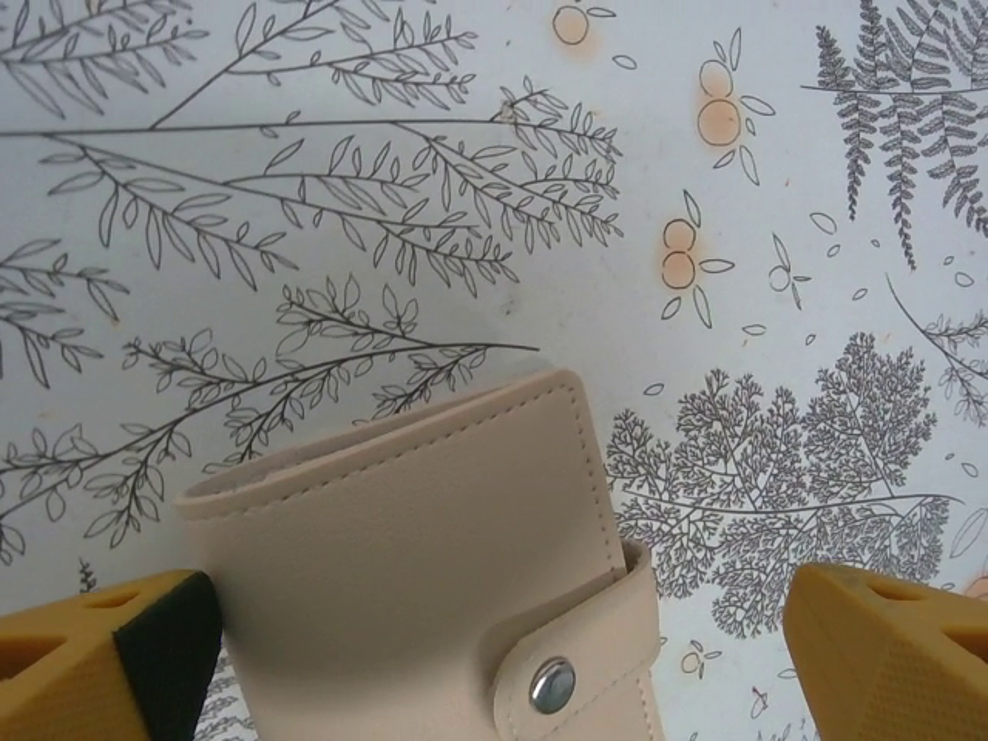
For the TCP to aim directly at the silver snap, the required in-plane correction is 10 mm right and 24 mm down.
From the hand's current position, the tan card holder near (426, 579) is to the left.
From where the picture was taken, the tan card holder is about 97 mm away.
